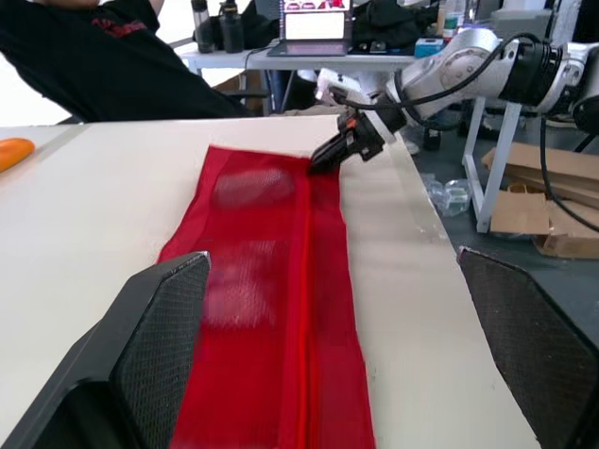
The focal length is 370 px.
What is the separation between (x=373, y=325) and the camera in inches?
11.14

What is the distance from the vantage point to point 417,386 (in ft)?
0.79

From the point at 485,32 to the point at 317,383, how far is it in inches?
13.84

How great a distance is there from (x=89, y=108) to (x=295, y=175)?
0.69 metres

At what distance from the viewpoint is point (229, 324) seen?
0.28m

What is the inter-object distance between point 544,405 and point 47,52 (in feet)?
3.46

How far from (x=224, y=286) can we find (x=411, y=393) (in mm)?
161

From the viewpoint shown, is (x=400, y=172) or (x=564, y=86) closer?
(x=564, y=86)

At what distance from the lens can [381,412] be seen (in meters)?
0.23

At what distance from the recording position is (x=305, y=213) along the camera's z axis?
0.38 m

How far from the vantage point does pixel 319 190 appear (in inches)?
16.79

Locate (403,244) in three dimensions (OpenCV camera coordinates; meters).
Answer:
(0.102, 0.020, 0.362)

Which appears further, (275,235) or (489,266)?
(275,235)

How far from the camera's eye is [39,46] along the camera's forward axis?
816mm

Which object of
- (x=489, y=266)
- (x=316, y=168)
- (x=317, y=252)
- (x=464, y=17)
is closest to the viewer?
(x=489, y=266)

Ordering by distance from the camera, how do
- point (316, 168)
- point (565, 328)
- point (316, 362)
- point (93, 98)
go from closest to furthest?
1. point (565, 328)
2. point (316, 362)
3. point (316, 168)
4. point (93, 98)

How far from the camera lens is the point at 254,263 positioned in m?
0.33

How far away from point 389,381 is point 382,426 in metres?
0.03

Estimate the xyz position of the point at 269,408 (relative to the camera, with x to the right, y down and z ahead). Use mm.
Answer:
(-18, 112, 222)

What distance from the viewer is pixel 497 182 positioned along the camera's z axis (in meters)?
1.35

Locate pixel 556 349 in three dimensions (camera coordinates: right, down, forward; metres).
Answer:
(0.047, 0.023, 0.067)

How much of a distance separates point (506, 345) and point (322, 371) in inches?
7.03

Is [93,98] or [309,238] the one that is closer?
[309,238]
